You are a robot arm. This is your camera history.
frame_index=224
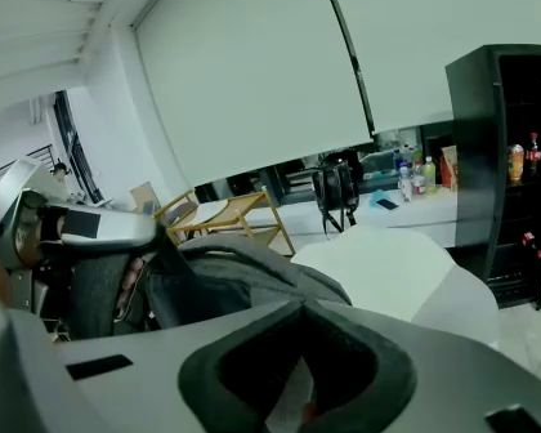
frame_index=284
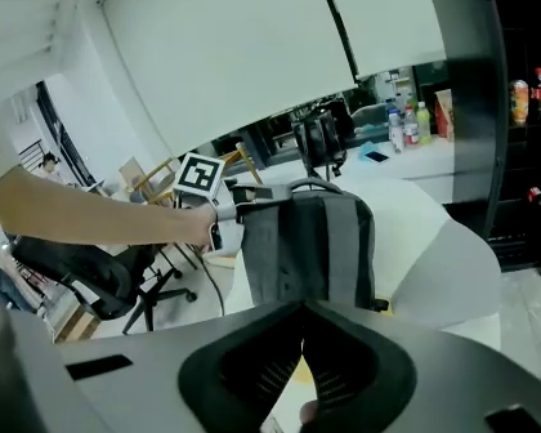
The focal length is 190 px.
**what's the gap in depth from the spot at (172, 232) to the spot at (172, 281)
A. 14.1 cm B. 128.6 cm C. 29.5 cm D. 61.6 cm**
B. 128.6 cm

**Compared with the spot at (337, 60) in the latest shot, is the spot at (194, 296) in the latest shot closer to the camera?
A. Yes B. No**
B. No

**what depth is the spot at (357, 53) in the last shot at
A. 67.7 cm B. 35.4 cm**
A. 67.7 cm

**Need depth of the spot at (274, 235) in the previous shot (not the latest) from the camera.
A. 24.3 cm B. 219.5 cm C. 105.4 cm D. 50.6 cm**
C. 105.4 cm

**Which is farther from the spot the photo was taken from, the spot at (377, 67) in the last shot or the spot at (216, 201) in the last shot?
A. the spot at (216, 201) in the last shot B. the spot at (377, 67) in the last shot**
B. the spot at (377, 67) in the last shot

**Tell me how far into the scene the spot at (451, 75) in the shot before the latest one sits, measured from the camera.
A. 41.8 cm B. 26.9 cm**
A. 41.8 cm

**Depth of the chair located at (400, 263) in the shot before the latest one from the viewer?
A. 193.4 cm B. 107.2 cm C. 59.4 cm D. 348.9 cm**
C. 59.4 cm

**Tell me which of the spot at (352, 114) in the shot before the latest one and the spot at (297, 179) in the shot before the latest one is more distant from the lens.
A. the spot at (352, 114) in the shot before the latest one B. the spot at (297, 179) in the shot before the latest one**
B. the spot at (297, 179) in the shot before the latest one

